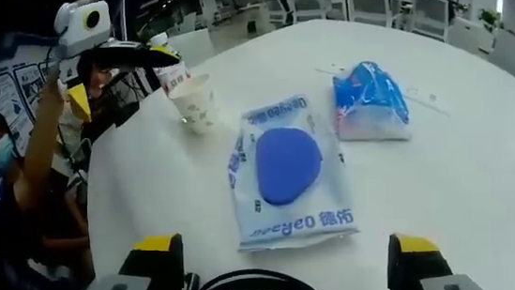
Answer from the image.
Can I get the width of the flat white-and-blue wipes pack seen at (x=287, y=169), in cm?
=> 12.6 cm
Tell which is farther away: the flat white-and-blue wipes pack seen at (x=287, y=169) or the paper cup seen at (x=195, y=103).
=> The paper cup
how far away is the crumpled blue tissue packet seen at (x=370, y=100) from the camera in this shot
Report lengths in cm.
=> 21.4 cm
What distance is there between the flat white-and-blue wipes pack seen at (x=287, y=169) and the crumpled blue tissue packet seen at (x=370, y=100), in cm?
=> 12.5 cm
